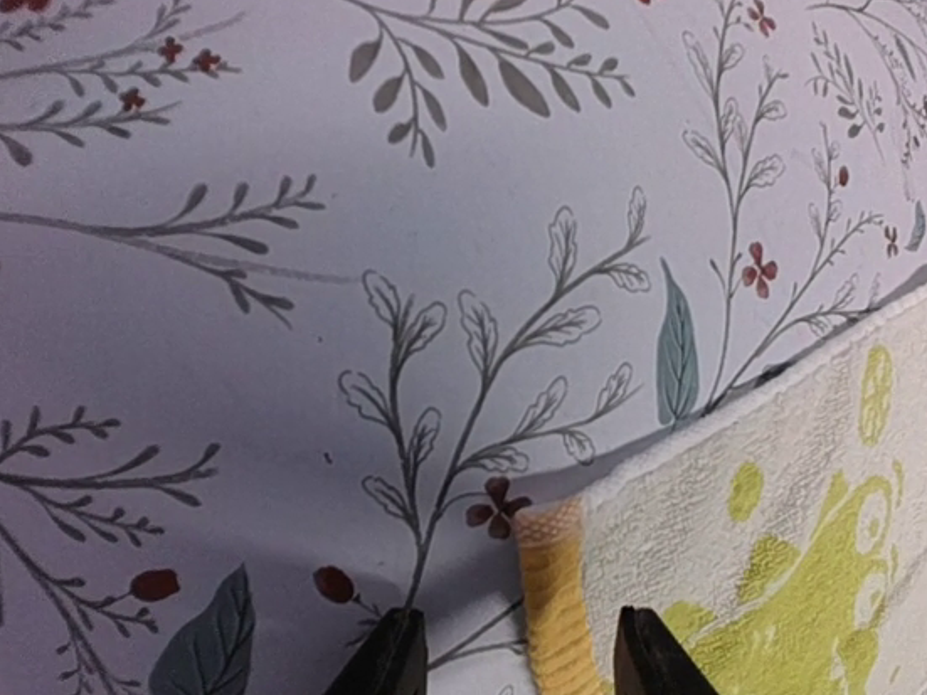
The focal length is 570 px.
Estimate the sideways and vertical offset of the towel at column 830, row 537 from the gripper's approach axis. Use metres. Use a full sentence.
The in-plane displacement from the gripper axis to the towel at column 830, row 537 amounts to 0.098 m to the right and 0.036 m down.
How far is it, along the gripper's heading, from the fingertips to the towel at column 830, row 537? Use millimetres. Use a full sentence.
Measured along the approach axis, the fingertips are short of the towel at column 830, row 537 by 53 mm.
